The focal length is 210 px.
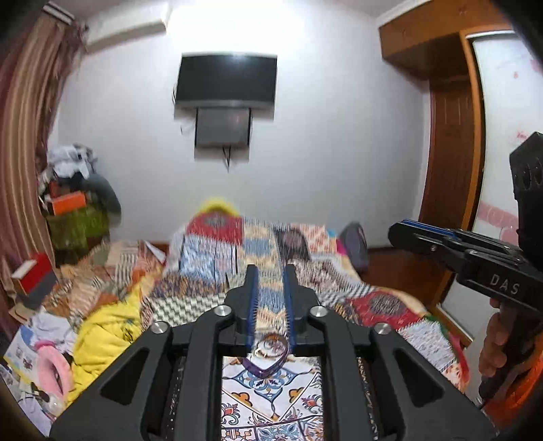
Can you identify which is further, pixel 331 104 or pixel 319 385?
pixel 331 104

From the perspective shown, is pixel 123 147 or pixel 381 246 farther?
pixel 381 246

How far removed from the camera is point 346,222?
1.839m

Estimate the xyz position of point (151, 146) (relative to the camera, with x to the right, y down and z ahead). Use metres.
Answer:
(-0.917, -0.546, 1.319)

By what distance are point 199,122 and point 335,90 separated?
3.647ft

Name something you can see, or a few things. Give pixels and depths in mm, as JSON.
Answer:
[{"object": "dark television", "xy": [225, 79], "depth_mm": 1218}, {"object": "box", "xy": [268, 356], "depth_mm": 322}]

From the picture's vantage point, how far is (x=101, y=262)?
794 millimetres

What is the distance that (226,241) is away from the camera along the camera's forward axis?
825 millimetres

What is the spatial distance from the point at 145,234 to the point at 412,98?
290.8cm

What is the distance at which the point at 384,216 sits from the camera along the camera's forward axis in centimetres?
190.7

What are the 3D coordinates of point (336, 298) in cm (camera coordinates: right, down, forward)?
(17.1, 21.5, 51.3)

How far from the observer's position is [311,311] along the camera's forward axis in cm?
7.5

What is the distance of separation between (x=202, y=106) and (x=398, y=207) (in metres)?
2.041

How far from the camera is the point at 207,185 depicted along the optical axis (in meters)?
1.509

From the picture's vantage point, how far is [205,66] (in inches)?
45.36

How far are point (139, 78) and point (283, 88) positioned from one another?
45.53 inches

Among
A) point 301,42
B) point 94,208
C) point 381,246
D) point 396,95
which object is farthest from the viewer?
point 381,246

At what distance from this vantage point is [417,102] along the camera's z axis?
5.177ft
